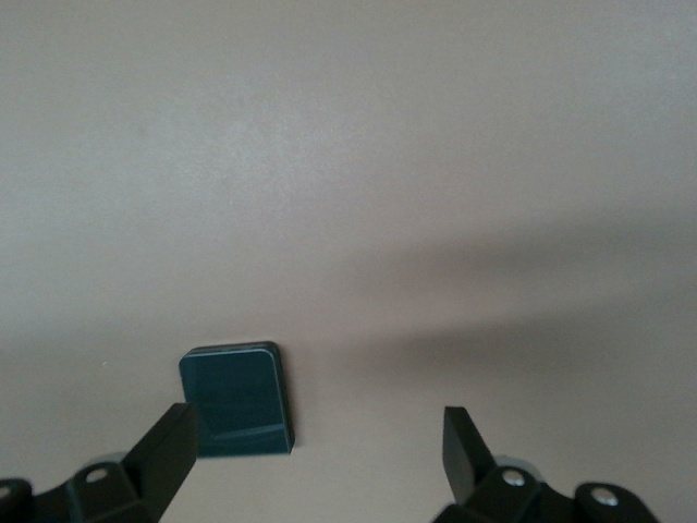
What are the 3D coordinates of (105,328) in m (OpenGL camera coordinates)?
(-0.189, -0.050, -0.320)

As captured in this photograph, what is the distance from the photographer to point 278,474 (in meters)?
0.328

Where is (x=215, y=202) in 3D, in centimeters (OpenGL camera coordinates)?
(-9.6, 4.3, -29.7)

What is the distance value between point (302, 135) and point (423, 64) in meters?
0.091

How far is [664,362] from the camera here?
0.287 metres

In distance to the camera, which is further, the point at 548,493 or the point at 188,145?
the point at 188,145

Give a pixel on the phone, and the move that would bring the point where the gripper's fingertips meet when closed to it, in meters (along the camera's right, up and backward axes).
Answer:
(237, 398), offset (-0.071, -0.038, -0.140)

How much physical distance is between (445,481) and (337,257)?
18.8 centimetres

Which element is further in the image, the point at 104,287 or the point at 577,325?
the point at 104,287

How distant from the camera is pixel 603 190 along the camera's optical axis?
273mm

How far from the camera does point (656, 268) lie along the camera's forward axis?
0.278 m

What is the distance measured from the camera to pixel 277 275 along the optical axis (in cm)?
30.2

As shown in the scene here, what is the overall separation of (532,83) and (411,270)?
0.469 feet

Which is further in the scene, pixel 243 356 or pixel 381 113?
pixel 243 356

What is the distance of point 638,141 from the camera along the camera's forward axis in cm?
26.6

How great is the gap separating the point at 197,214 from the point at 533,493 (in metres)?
0.267

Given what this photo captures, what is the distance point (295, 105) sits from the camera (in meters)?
0.282

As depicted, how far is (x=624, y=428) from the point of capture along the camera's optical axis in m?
0.297
